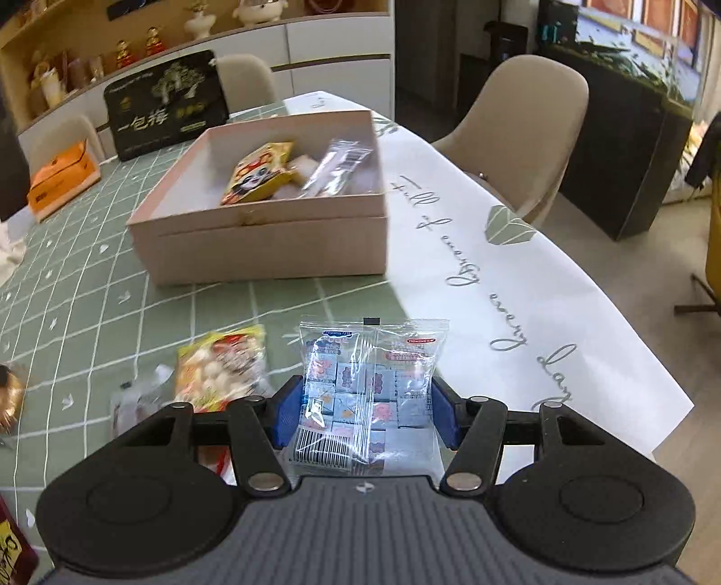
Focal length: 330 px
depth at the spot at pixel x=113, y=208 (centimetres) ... 35.3
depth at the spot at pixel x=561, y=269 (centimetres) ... 20.6
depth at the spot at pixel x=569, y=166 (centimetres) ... 162.3
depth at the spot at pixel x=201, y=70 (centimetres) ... 41.9
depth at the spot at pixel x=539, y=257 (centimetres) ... 21.9
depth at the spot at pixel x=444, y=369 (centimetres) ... 19.2
